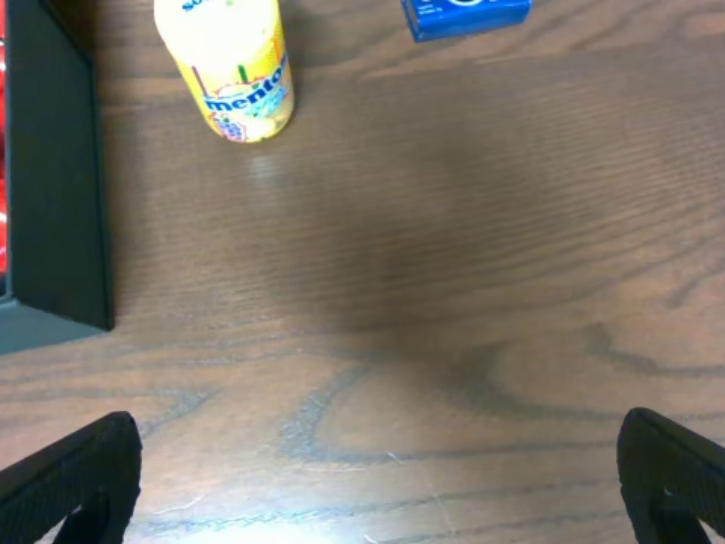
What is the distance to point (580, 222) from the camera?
11.29 inches

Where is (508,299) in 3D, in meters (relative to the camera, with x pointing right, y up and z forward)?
(0.082, -0.016, 0.274)

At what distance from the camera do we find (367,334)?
0.268 meters

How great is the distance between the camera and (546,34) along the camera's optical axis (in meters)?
0.324

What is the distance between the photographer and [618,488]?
247mm

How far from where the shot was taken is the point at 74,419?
0.835ft

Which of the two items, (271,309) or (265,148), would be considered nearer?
(271,309)

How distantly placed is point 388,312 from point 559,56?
0.207m

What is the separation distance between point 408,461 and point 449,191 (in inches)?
6.06

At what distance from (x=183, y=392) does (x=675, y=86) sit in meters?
0.356

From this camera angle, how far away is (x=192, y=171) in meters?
0.295

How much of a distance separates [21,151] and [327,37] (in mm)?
194

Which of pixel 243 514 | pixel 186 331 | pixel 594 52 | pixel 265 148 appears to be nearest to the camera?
pixel 243 514

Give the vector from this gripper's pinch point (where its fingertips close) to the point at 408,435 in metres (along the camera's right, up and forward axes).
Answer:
(0.022, -0.051, 0.159)

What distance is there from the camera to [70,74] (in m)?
0.281

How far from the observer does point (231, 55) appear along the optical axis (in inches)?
8.88

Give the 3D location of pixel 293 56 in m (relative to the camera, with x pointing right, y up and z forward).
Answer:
(-0.045, 0.140, 0.318)

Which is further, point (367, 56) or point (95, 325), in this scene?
point (367, 56)

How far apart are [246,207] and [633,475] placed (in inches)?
9.60

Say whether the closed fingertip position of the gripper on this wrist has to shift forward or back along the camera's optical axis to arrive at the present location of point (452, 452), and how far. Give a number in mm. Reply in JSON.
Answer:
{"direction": "forward", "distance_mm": 157}

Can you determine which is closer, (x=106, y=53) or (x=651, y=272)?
(x=651, y=272)

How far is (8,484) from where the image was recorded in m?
0.069

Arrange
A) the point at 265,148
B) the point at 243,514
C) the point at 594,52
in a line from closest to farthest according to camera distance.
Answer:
the point at 243,514 → the point at 265,148 → the point at 594,52

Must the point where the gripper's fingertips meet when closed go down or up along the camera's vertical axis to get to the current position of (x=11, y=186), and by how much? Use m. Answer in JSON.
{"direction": "up", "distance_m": 0.070}

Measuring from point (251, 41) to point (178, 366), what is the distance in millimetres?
167

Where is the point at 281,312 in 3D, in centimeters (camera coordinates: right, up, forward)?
(-4.4, -2.2, 27.1)

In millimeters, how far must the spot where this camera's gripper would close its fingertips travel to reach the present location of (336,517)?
173
